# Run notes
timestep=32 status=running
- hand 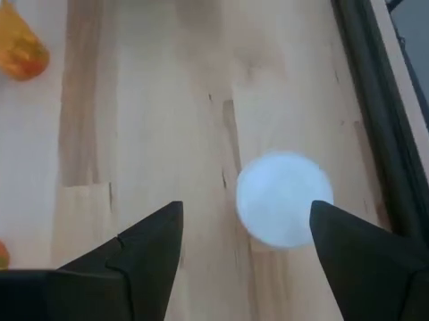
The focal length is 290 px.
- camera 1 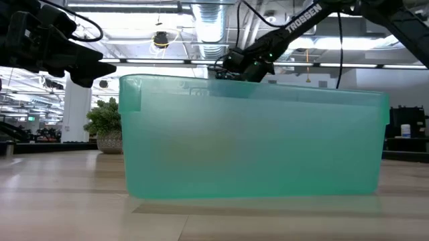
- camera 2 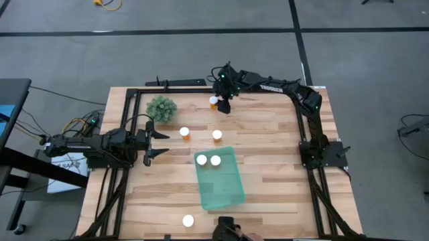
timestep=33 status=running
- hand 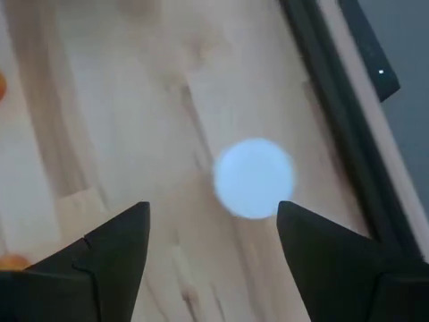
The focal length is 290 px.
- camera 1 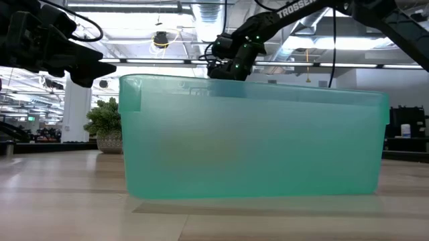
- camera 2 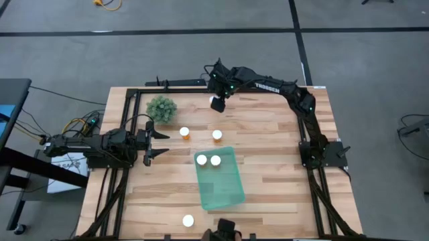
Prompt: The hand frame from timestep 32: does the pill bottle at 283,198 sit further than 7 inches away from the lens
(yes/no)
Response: no

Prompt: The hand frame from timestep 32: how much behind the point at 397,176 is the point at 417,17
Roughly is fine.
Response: 43 inches

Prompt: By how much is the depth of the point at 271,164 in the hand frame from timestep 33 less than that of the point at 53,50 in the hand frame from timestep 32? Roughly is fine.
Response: 3 inches

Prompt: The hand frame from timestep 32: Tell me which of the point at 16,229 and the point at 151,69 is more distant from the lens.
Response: the point at 151,69

